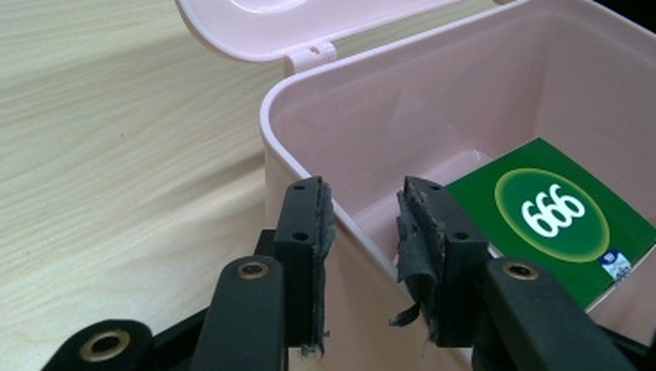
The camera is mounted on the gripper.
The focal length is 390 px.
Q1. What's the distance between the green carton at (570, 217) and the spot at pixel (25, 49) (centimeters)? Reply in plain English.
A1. distance from the green carton at (570, 217) to the spot at pixel (25, 49) is roughly 40.2 cm

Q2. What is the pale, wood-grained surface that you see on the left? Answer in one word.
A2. Table

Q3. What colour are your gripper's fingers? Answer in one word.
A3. Black

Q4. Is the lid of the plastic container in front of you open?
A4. Yes, the container's lid is open.

